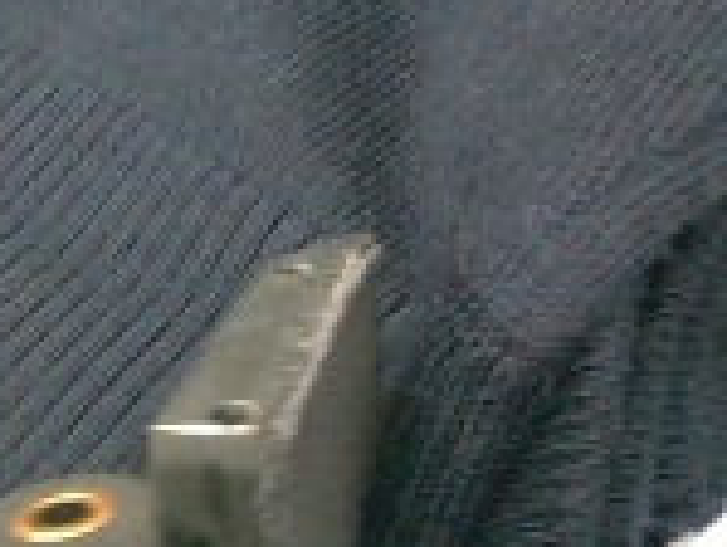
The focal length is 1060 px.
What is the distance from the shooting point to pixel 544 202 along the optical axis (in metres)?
0.105

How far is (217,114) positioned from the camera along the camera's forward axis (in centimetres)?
14.3

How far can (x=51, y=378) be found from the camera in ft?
0.419

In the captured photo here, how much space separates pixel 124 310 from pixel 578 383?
55 mm

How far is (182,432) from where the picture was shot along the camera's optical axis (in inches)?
2.83

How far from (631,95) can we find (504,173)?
1.6 centimetres

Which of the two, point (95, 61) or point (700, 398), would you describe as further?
point (95, 61)

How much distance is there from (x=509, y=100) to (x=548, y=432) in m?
0.040

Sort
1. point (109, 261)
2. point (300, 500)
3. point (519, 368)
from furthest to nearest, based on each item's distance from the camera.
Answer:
1. point (109, 261)
2. point (519, 368)
3. point (300, 500)

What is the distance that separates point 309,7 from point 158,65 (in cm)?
2.2

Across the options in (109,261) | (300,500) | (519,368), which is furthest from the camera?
(109,261)

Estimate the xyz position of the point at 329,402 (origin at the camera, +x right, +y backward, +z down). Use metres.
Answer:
(-0.002, -0.083, 0.010)

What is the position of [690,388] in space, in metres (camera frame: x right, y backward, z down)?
(0.032, -0.100, 0.011)

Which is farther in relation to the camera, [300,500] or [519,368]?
[519,368]

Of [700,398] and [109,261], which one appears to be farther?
[109,261]

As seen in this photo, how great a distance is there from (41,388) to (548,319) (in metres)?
0.064

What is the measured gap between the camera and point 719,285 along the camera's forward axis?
10.4 cm

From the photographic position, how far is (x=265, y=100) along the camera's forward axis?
0.142 metres

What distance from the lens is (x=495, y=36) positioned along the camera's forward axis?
0.410 ft

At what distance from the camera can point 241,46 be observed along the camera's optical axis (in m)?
0.149

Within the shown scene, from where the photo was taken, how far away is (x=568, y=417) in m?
0.096

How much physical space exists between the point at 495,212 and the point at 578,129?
0.040 feet

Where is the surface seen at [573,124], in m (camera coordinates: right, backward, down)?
(0.022, -0.109, -0.016)
